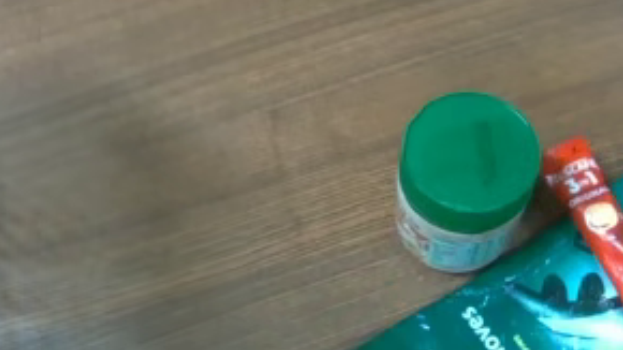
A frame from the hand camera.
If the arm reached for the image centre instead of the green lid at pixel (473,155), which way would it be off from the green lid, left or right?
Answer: Left
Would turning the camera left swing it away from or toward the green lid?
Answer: Away from
